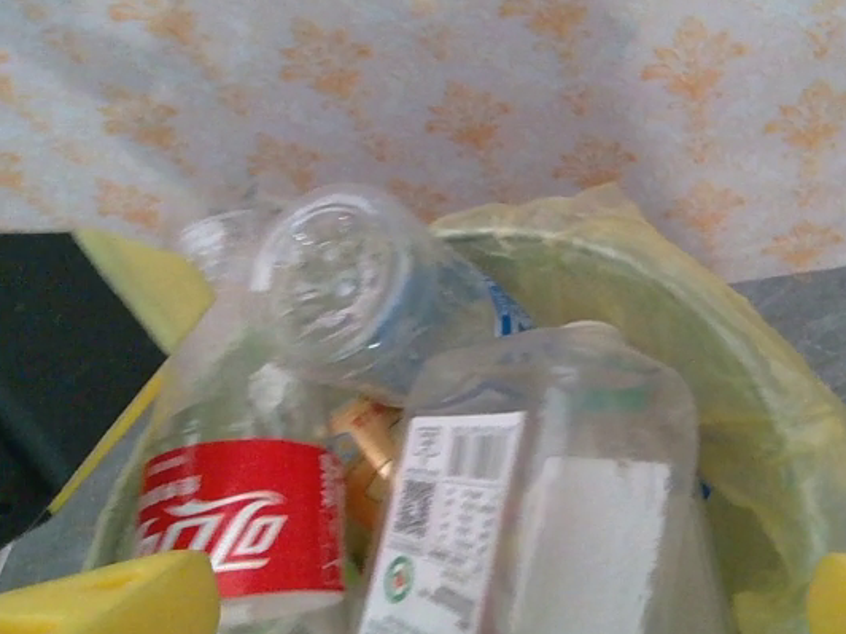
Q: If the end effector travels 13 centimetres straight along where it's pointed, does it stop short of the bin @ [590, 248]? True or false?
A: true
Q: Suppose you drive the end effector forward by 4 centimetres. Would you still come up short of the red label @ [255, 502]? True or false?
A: true
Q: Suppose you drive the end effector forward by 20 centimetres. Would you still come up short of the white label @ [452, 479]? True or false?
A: false
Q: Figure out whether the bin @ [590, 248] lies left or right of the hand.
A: Right, I think.
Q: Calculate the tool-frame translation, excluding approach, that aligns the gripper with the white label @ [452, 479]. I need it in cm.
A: It's 1.7 centimetres to the left and 3.6 centimetres down in the gripper's frame.
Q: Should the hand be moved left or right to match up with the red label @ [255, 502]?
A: The red label @ [255, 502]? left.
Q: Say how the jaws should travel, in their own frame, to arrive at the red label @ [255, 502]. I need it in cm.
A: The hand-frame displacement from the fingertips to the red label @ [255, 502] is 7.5 centimetres to the left, 4.8 centimetres down and 7.5 centimetres forward.
